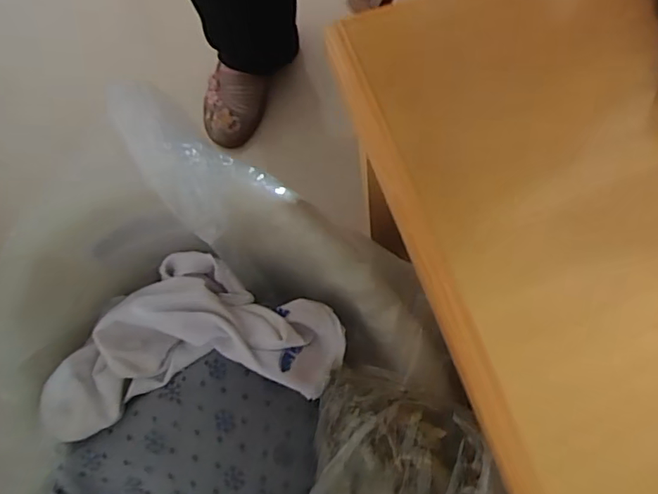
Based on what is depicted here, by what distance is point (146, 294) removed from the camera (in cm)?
38.1

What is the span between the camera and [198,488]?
36.6cm

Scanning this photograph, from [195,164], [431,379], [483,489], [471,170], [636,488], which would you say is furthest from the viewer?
[431,379]

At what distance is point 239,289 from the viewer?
0.407m

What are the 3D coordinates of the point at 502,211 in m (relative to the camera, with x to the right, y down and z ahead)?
(0.077, -0.016, 0.215)

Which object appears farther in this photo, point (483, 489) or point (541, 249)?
point (483, 489)

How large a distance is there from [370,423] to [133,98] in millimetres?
255

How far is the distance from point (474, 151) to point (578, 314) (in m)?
0.085

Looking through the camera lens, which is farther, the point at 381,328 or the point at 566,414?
the point at 381,328

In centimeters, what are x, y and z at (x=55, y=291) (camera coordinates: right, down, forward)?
(-18.7, 3.0, 37.4)

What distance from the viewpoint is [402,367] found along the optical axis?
0.409 metres

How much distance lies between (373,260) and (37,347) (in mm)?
242

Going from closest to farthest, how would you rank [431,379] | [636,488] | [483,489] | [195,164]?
[636,488]
[483,489]
[195,164]
[431,379]

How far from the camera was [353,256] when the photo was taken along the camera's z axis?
0.386 metres

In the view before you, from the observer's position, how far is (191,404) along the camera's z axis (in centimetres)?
37.9

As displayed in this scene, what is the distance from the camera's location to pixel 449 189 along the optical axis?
0.220 meters

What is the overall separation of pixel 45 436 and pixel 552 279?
1.221ft

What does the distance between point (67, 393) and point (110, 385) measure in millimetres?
27

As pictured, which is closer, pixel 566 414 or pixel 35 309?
pixel 566 414

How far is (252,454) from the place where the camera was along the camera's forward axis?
370mm

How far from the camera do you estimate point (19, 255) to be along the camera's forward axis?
0.353 meters

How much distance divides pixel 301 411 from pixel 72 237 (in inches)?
7.88

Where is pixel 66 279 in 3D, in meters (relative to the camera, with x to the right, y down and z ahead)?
(-0.181, 0.022, 0.376)
